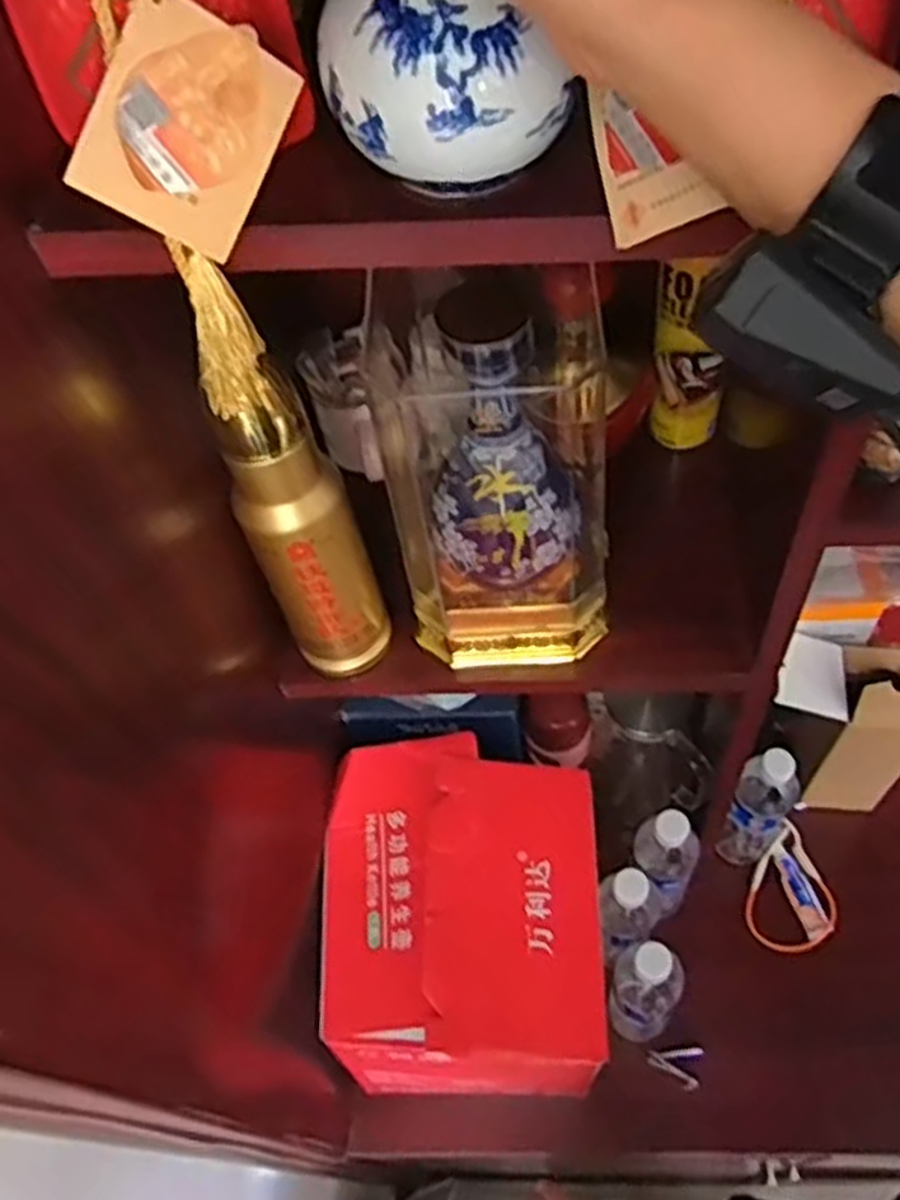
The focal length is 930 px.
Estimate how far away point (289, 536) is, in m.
0.609
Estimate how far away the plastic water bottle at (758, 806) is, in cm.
98.2
